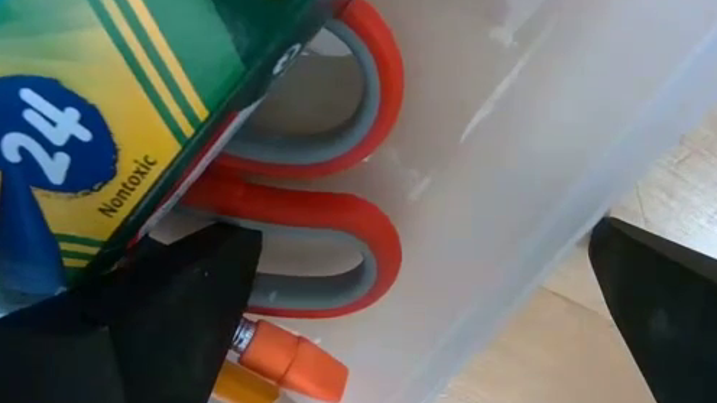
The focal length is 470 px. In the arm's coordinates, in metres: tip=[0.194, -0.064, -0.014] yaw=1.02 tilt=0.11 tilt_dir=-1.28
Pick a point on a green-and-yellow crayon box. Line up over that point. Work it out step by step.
Green-and-yellow crayon box: at (75, 109)
Spot straight below the gripper: (426, 234)
Gap right in the image ≈ -0.048 m
Gap up in the image ≈ 0.043 m
Image right, in the arm's axes = (cos(yaw), sin(yaw)) = (cos(1.02), sin(1.02)) = (0.523, 0.852)
Image up, in the arm's axes = (-sin(yaw), cos(yaw)) = (-0.852, 0.523)
Move = gap right * image right + gap up * image up = -0.048 * (0.523, 0.852) + 0.043 * (-0.852, 0.523) = (-0.062, -0.018) m
New position = tip + move = (0.194, -0.064) + (-0.062, -0.018) = (0.132, -0.082) m
Length of the move = sqrt((-0.062)^2 + (-0.018)^2) = 0.065 m
Lined up already (within 0.02 m)? 0.065 >= 0.02, so no
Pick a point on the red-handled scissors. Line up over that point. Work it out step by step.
Red-handled scissors: at (344, 208)
Spot straight below the gripper: (426, 234)
Gap right in the image ≈ -0.017 m
Gap up in the image ≈ 0.011 m
Image right, in the arm's axes = (cos(yaw), sin(yaw)) = (cos(1.02), sin(1.02)) = (0.523, 0.852)
Image up, in the arm's axes = (-sin(yaw), cos(yaw)) = (-0.852, 0.523)
Move = gap right * image right + gap up * image up = -0.017 * (0.523, 0.852) + 0.011 * (-0.852, 0.523) = (-0.018, -0.009) m
New position = tip + move = (0.194, -0.064) + (-0.018, -0.009) = (0.176, -0.073) m
Length of the move = sqrt((-0.018)^2 + (-0.009)^2) = 0.02012 m
Lined up already (within 0.02 m)? 0.02012 >= 0.02, so no
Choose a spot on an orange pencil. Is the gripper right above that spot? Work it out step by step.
Orange pencil: at (285, 361)
Spot straight below the gripper: (426, 234)
Gap right in the image ≈ -0.031 m
Gap up in the image ≈ -0.025 m
Image right, in the arm's axes = (cos(yaw), sin(yaw)) = (cos(1.02), sin(1.02)) = (0.523, 0.852)
Image up, in the arm's axes = (-sin(yaw), cos(yaw)) = (-0.852, 0.523)
Move = gap right * image right + gap up * image up = -0.031 * (0.523, 0.852) + (-0.025) * (-0.852, 0.523) = (0.005, -0.039) m
New position = tip + move = (0.194, -0.064) + (0.005, -0.039) = (0.199, -0.103) m
Length of the move = sqrt(0.005^2 + (-0.039)^2) = 0.039 m
Lined up (within 0.02 m)? 0.039 >= 0.02, so no
